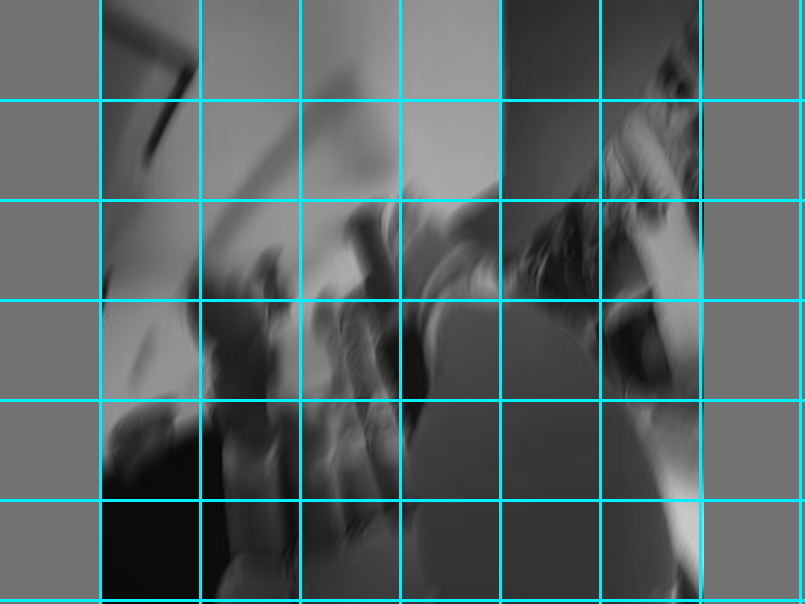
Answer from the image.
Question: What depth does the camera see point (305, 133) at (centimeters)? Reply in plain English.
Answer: 8.1 centimeters or so.

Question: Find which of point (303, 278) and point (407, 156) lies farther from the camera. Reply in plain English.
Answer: It would be point (303, 278).

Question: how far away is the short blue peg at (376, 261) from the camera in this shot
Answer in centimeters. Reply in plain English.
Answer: Somewhere near 12.9 centimeters.

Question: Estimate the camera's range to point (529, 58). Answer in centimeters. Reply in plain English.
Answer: Roughly 9.8 centimeters from the viewpoint.

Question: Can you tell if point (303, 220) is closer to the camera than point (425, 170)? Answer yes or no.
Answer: yes

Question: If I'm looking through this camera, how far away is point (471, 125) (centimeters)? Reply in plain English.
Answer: The camera is 12.5 centimeters from point (471, 125).

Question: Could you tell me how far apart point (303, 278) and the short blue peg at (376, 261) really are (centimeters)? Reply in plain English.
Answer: roughly 5.3 centimeters

